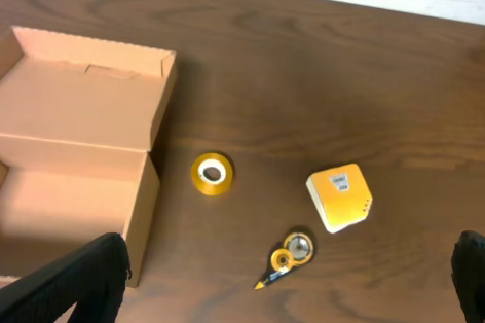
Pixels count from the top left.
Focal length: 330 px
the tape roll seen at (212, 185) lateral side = left
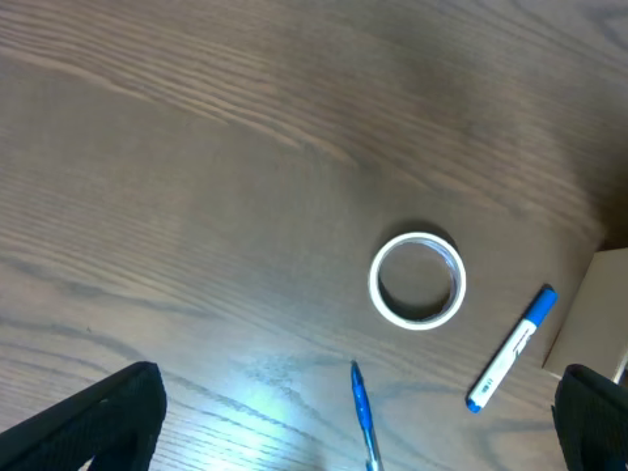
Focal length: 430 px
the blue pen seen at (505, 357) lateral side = right
